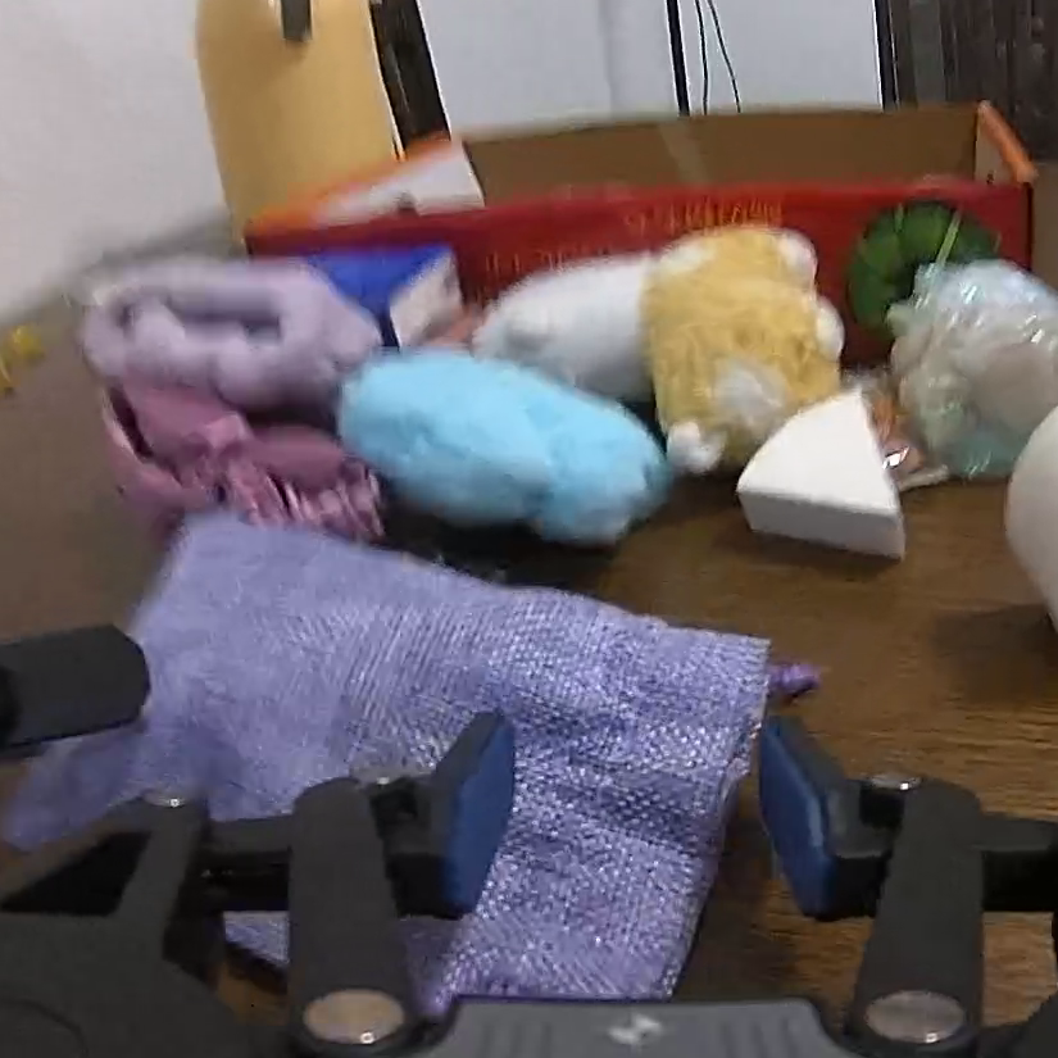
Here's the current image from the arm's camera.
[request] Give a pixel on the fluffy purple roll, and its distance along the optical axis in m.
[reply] (212, 331), 0.256 m
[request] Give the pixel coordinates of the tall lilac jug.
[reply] not found
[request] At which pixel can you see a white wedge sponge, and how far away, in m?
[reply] (830, 477), 0.232 m
